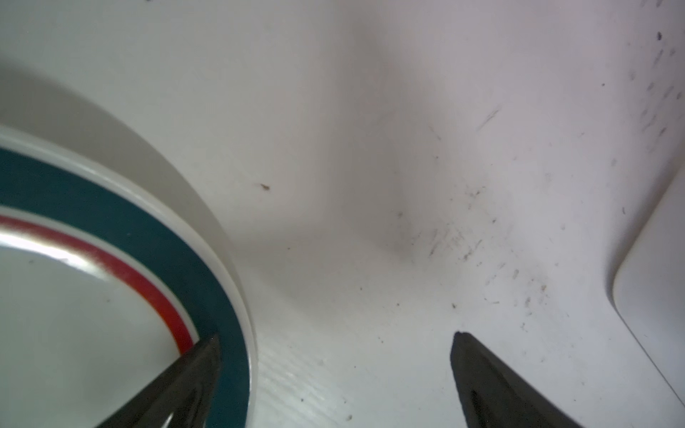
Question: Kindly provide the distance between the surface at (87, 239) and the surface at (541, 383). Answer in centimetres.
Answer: 25.5

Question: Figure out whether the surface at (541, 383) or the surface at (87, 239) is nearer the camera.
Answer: surface at (87, 239)

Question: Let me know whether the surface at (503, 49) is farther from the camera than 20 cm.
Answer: No

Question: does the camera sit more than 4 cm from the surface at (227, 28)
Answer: Yes

